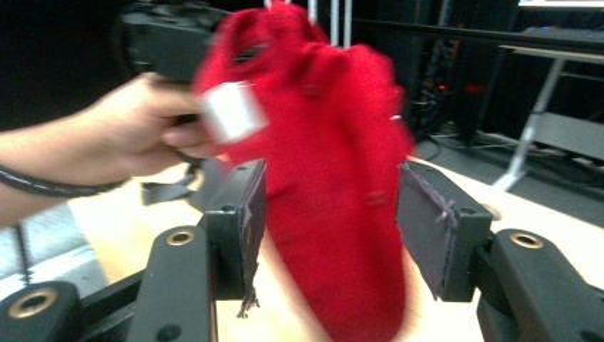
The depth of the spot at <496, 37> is 1039 millimeters.
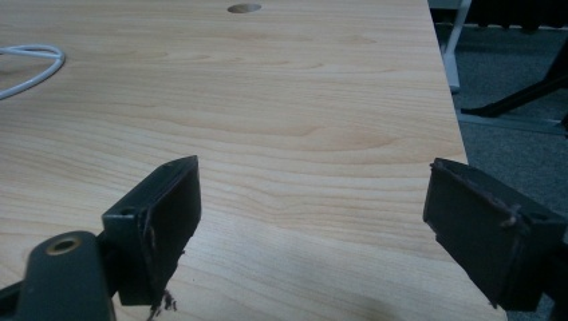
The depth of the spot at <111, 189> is 170 millimeters.
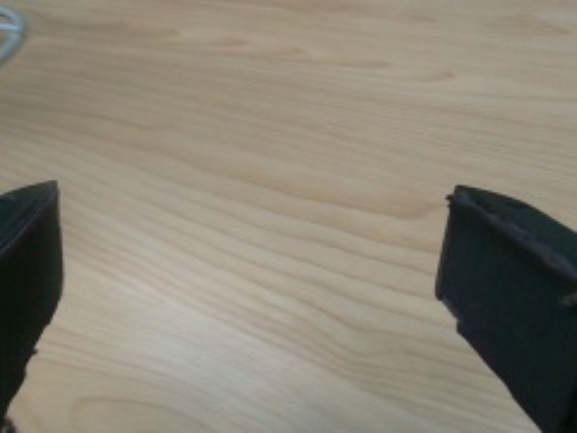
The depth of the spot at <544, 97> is 264 millimeters.
